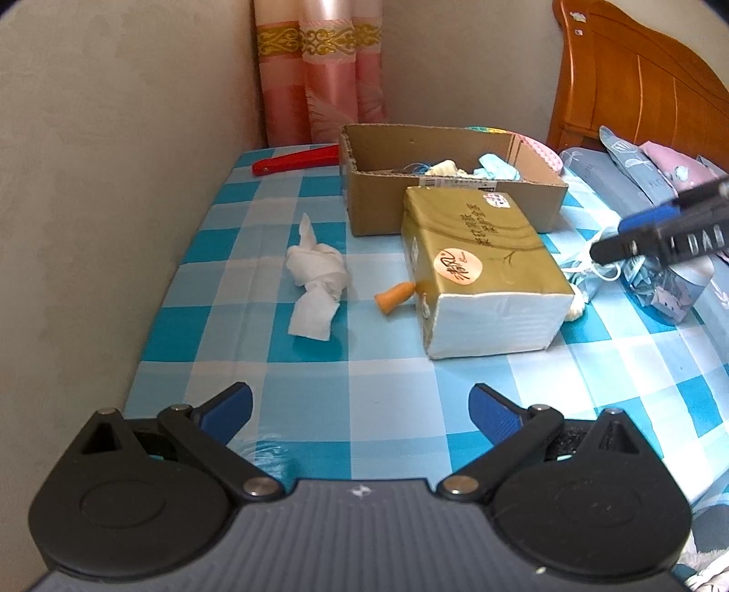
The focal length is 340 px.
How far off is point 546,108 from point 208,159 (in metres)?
1.243

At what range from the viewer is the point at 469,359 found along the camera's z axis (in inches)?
8.75

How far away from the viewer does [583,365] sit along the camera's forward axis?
8.39 inches

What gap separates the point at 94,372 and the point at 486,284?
0.251 m

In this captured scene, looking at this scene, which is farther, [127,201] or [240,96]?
[240,96]

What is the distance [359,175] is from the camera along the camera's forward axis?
0.267 m

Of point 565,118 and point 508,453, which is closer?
point 508,453

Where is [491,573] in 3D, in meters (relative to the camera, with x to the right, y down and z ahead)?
(0.020, 0.040, 0.036)

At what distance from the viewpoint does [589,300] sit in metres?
0.261

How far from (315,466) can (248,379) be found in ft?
0.246

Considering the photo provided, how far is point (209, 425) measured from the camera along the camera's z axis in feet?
0.318

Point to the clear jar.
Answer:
[669, 292]

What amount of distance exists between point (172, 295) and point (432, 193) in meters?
0.239

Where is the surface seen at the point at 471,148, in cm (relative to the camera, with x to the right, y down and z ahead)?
(14.2, -20.0, 38.0)

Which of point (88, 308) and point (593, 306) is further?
point (593, 306)

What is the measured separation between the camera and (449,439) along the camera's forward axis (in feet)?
0.600

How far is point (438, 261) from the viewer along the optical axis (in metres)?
0.199

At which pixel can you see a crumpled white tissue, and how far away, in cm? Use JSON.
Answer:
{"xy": [316, 283], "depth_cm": 23.8}

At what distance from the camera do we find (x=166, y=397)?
0.200 metres
